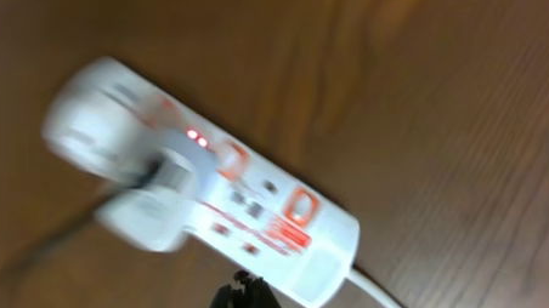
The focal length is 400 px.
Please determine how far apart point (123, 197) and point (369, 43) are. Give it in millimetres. About 186mm
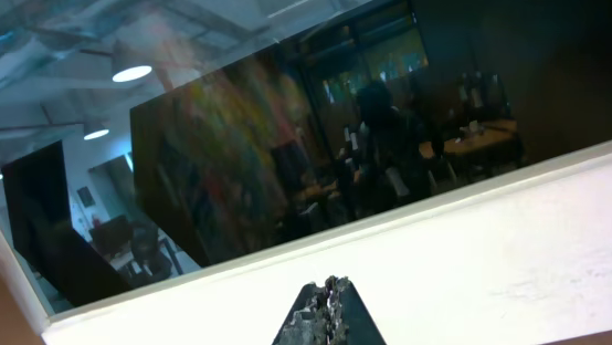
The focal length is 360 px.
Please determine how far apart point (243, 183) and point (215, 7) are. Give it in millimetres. About 431mm
